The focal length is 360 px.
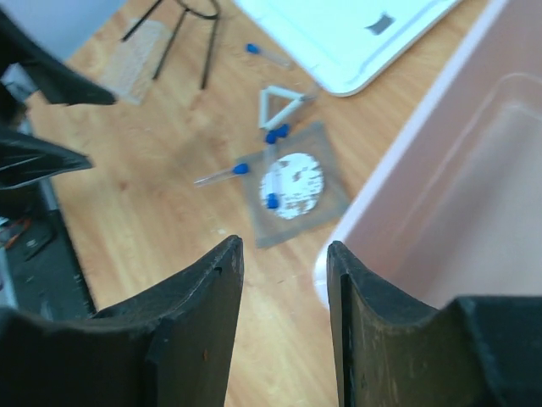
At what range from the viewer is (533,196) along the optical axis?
327mm

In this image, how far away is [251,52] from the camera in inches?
20.68

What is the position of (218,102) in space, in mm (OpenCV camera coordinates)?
(-74, -147, 534)

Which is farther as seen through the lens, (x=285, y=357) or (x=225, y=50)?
(x=225, y=50)

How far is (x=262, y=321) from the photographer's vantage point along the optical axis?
41.3 centimetres

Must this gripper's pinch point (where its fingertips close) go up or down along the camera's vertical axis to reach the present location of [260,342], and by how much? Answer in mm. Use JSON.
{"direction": "down", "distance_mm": 138}

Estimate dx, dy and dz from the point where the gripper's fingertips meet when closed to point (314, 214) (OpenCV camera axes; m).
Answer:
(0.046, -0.005, 0.270)

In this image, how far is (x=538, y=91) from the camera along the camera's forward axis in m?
0.324

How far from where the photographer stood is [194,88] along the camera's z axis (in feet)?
1.845

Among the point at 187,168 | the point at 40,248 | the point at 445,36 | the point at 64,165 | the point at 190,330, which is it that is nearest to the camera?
the point at 190,330

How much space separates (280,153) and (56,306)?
0.398 m

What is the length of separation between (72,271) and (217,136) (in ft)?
0.968

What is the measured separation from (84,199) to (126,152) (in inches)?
4.02

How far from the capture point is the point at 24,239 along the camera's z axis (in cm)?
61.7

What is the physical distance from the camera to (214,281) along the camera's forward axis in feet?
0.328

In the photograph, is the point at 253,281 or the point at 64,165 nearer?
the point at 64,165

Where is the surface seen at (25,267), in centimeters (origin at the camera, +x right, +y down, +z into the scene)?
(-38.6, 10.1, 60.2)

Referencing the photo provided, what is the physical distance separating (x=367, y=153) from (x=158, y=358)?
384mm

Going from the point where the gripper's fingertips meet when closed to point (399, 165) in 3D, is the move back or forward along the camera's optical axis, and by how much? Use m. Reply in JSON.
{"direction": "forward", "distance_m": 0.105}

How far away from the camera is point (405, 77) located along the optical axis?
1.377ft

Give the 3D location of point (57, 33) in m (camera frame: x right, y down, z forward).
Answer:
(-0.425, -0.340, 0.752)

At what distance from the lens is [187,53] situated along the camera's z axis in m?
0.590

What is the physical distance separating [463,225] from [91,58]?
698mm

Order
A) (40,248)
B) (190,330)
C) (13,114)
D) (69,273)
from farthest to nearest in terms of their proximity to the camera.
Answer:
(40,248)
(69,273)
(13,114)
(190,330)

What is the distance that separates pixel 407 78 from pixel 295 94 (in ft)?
0.445

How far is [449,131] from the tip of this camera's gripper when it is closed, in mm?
220

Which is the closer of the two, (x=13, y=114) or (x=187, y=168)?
(x=13, y=114)
